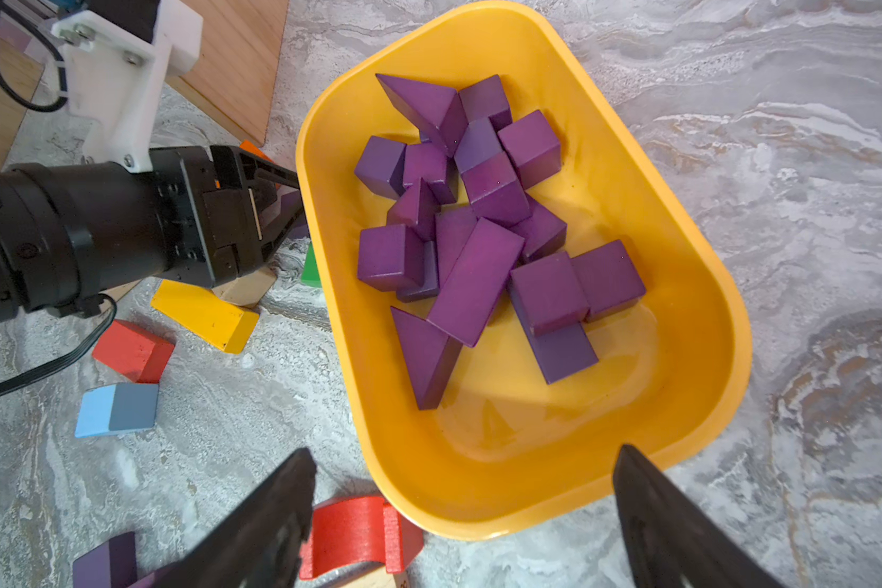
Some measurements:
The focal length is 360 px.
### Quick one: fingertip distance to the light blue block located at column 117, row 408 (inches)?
11 inches

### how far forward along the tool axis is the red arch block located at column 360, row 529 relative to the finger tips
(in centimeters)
5 centimeters

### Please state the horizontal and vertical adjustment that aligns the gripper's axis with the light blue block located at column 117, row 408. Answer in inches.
left: 9 inches, down: 4 inches

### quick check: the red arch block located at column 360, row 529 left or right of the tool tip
left

